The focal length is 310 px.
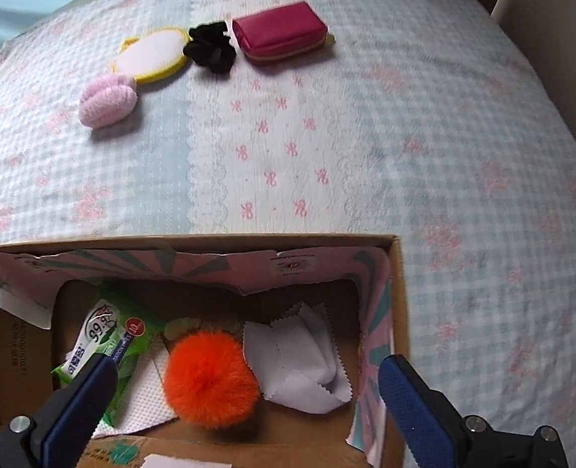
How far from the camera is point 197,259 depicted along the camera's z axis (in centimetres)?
17.8

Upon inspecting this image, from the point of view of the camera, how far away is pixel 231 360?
0.184 meters

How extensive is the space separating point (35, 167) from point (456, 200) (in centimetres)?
48.3

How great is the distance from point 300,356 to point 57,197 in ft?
1.017

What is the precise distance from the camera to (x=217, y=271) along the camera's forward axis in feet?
0.645

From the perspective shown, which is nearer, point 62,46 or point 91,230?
point 91,230

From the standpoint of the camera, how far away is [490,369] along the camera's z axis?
8.60 inches

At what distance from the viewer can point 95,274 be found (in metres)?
0.218

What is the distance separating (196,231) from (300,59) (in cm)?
23.0

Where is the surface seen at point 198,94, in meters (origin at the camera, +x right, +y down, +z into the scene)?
(-0.093, -0.157, 0.307)

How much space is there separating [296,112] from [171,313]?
0.225 metres

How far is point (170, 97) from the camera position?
0.307m

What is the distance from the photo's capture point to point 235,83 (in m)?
0.309

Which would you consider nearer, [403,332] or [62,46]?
[403,332]

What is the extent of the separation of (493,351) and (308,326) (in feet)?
0.593

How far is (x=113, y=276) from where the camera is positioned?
8.90 inches

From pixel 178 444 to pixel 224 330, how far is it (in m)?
0.102

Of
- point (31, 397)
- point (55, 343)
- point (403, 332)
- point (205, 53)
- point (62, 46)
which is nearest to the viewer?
point (403, 332)

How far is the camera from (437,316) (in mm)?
237

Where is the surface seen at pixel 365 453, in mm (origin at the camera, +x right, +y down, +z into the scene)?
(57, 140, 160)

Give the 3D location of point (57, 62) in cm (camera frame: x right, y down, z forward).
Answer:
(-36.3, -30.7, 34.6)

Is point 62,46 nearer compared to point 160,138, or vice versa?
point 160,138

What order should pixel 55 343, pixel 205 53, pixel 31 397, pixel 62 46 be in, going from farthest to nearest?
pixel 62 46
pixel 205 53
pixel 55 343
pixel 31 397
